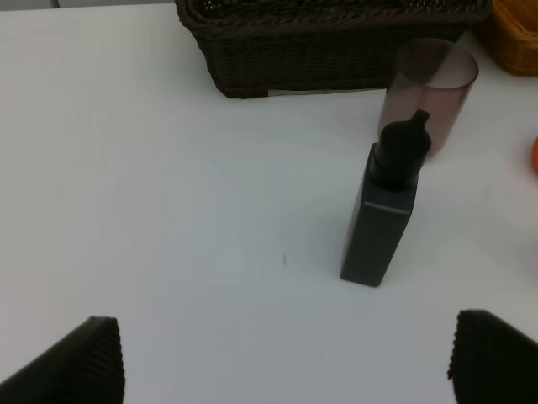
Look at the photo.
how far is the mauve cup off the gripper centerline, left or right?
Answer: right 14.5 centimetres
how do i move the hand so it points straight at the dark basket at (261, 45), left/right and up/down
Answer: left 1.3 centimetres; up 2.6 centimetres
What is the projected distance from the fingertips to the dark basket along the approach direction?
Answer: 38.5 centimetres
